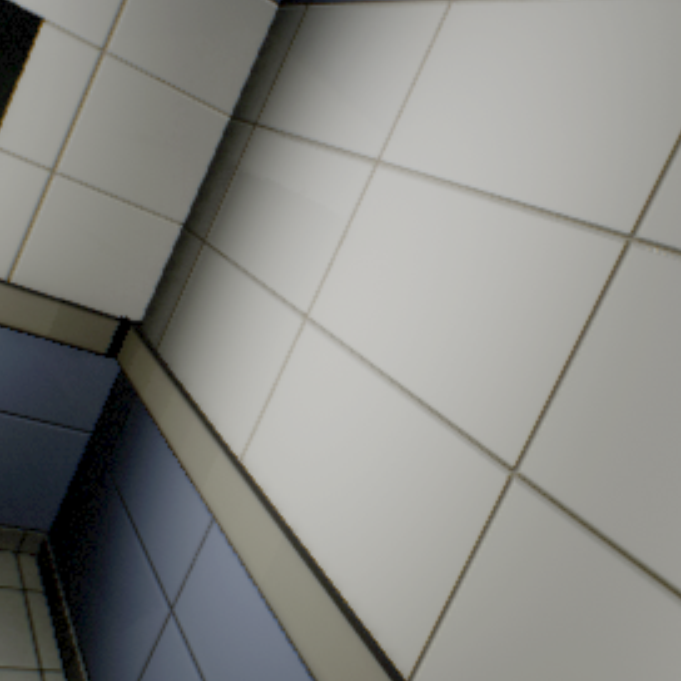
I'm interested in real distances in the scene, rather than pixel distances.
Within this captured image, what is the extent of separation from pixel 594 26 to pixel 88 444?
2.75 metres

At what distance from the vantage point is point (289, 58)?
3084mm

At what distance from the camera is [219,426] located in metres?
2.63

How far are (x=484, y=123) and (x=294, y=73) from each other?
1257 millimetres

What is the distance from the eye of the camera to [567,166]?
66.0 inches

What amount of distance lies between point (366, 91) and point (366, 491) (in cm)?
129

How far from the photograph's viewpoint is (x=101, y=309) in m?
3.44

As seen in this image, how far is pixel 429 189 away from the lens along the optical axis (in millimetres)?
2066

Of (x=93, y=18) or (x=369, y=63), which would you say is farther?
(x=93, y=18)

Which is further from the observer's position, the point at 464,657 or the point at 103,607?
the point at 103,607

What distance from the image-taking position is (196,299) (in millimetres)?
3106

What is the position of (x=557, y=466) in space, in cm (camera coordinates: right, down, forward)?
(41, 23, 146)

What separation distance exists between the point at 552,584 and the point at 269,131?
7.00ft

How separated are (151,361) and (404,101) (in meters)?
1.46

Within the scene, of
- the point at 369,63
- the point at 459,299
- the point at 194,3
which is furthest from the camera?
the point at 194,3

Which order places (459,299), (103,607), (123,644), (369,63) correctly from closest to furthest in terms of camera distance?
(459,299)
(369,63)
(123,644)
(103,607)

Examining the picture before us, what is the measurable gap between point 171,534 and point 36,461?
1.15m

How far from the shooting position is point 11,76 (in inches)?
118

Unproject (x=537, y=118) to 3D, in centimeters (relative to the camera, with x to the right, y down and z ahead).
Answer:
(45, -51, 180)

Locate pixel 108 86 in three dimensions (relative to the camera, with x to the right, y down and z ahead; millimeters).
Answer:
(-887, -987, 3168)

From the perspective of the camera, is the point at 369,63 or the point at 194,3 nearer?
the point at 369,63

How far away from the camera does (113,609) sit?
9.38 ft

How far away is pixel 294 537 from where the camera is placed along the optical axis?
2.01m
